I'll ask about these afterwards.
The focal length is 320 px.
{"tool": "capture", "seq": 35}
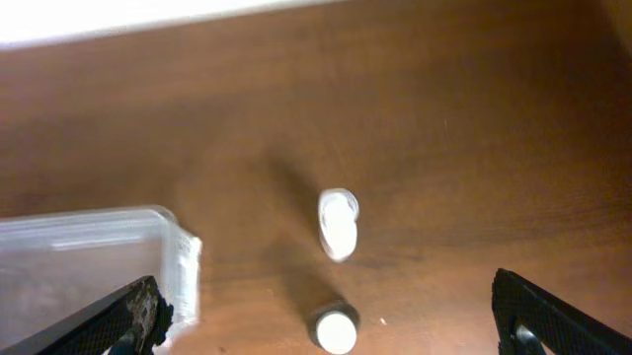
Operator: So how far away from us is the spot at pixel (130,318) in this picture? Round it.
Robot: The camera is 7 centimetres from the spot at pixel (130,318).
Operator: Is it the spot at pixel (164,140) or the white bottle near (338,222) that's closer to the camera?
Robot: It's the white bottle near (338,222).
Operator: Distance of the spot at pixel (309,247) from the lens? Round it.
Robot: It's 38 centimetres away.
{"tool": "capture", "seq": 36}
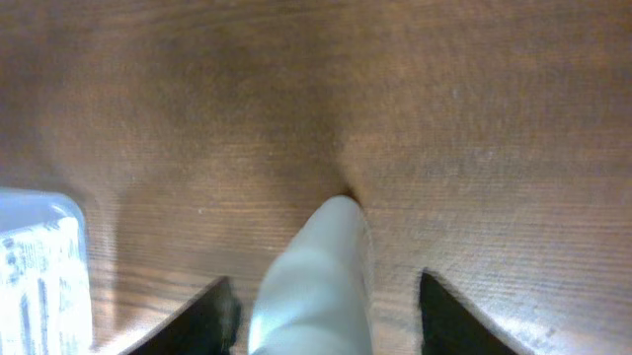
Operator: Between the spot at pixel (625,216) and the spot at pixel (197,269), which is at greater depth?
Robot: The more distant is the spot at pixel (197,269).
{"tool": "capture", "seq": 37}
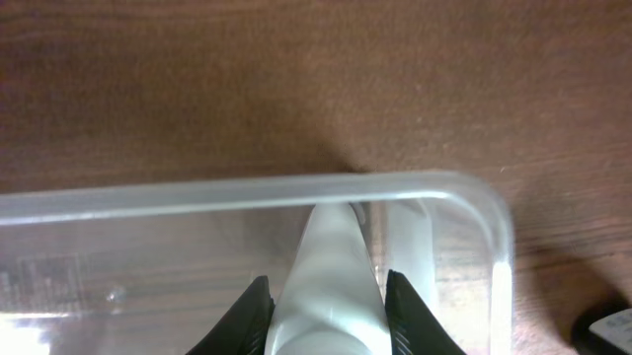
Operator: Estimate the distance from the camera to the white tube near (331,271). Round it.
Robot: Its depth is about 9 centimetres.
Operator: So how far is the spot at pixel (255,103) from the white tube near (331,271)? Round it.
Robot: About 11 centimetres, straight-line.
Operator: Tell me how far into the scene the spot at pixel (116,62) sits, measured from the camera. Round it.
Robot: Estimated at 16 centimetres.
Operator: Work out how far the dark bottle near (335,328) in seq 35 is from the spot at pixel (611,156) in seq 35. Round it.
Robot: Straight line: 43 centimetres.
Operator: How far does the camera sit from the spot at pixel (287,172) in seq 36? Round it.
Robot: Around 17 centimetres.
